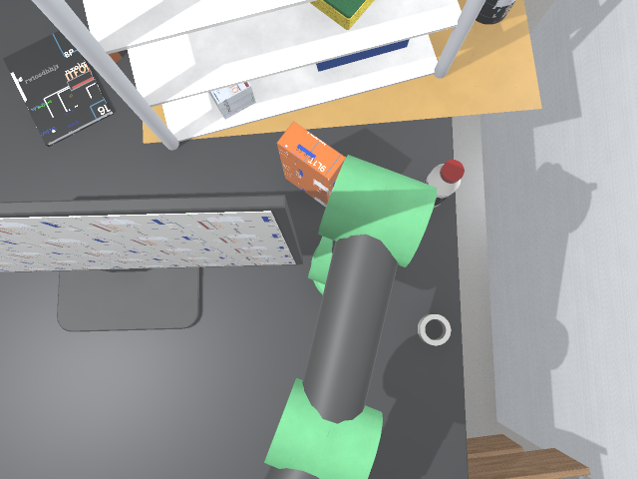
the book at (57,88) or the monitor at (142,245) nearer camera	The monitor
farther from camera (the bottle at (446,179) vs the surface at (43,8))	The bottle at (446,179)
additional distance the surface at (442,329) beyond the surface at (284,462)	30.1 centimetres
